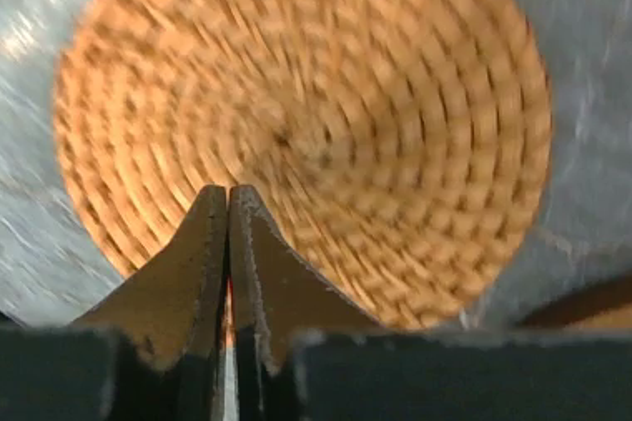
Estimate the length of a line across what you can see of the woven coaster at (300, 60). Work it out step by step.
Actual span ≈ 10.4 cm
Opposite edges: (68, 48), (550, 142)
Span in the image = √((550 - 68)² + (142 - 48)²) = 491 px
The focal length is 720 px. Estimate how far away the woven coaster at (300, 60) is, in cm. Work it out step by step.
Distance from the camera = focal length × actual span / span in the image = 720 × 10.4 / 491 = 15.3 cm
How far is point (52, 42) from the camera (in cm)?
16.4
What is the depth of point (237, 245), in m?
0.107
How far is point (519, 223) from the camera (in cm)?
15.2
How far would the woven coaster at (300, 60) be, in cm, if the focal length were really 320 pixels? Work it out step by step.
Distance from the camera = focal length × actual span / span in the image = 320 × 10.4 / 491 = 6.8 cm
